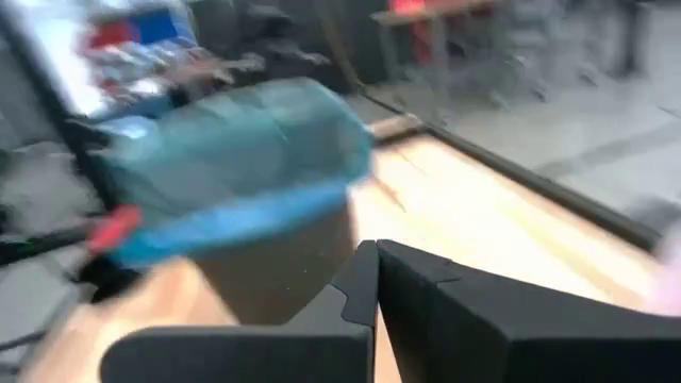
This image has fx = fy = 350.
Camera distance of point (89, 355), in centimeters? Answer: approximately 43.9 centimeters
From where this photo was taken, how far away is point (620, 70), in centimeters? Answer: approximately 341.4 centimeters
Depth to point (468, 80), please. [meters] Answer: approximately 3.419 meters
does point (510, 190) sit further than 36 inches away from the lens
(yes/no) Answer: no
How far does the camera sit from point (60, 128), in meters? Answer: approximately 0.647 meters
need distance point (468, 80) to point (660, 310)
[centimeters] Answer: approximately 347.4 centimeters
